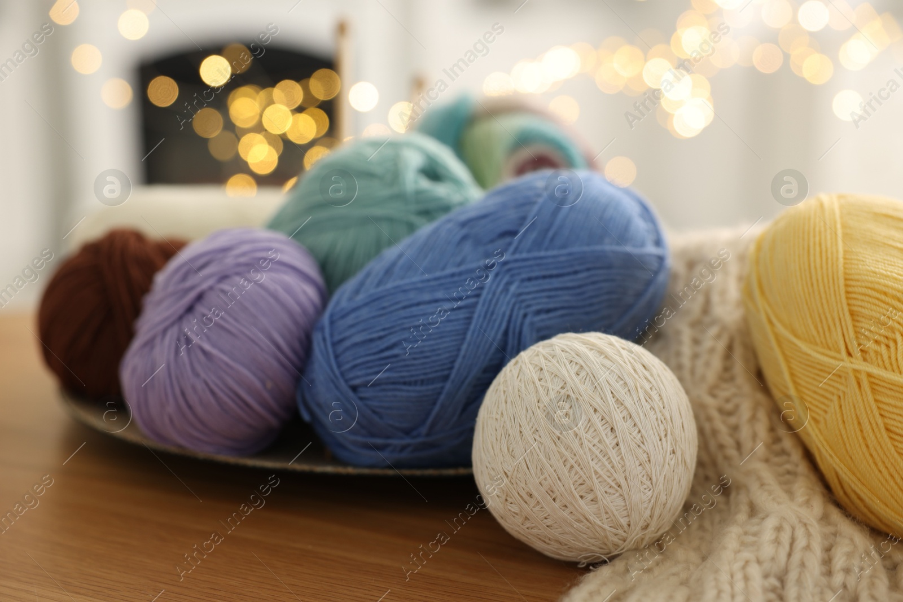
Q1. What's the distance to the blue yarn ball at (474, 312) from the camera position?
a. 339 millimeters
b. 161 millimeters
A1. a

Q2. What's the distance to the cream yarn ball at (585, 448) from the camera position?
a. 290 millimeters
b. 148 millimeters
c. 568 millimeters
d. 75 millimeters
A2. a

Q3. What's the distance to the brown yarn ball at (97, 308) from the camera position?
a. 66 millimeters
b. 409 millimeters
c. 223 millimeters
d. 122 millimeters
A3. b

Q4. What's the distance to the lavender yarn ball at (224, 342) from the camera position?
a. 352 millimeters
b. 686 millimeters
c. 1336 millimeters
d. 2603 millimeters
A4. a

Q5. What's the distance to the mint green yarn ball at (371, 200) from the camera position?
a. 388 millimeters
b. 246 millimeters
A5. a

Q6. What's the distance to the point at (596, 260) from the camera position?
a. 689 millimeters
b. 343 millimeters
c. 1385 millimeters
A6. b

